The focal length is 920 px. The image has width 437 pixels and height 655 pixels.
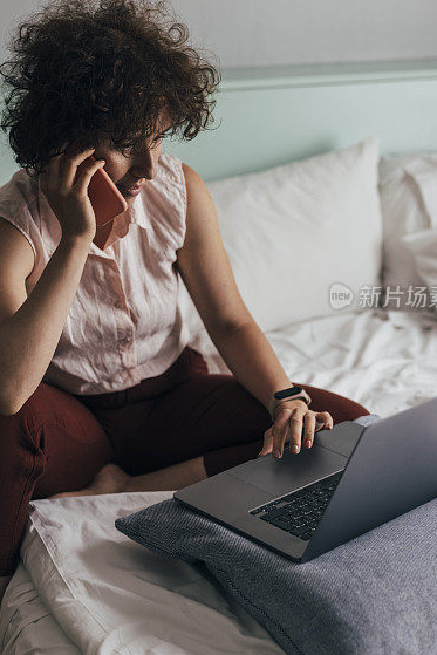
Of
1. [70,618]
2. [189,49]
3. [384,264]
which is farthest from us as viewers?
[384,264]

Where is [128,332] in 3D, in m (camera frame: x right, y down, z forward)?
(-0.14, 0.01, 1.42)

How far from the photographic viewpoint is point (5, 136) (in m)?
1.87

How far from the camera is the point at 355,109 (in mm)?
2212

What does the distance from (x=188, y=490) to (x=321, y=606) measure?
0.28m

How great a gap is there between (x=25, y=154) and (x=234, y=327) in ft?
1.44

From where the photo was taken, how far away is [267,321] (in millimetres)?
1970

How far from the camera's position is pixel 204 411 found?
144cm

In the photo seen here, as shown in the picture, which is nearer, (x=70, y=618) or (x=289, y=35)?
(x=70, y=618)

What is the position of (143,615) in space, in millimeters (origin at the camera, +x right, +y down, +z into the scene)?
(-83, 319, 1027)

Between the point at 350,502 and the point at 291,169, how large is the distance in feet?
4.11

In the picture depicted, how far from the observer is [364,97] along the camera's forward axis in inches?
87.0

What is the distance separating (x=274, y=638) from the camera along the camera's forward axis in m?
0.99

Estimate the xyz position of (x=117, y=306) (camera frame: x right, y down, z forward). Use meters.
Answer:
(-0.16, -0.03, 1.41)

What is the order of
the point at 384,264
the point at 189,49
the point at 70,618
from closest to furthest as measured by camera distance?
the point at 70,618, the point at 189,49, the point at 384,264

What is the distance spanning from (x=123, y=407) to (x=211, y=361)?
0.35 meters

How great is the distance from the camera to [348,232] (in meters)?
2.06

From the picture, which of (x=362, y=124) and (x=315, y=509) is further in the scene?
(x=362, y=124)

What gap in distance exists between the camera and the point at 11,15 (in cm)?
193

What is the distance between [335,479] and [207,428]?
0.96 ft

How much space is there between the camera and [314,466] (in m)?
1.22

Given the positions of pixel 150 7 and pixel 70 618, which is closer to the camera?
pixel 70 618

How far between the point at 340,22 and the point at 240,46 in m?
0.27
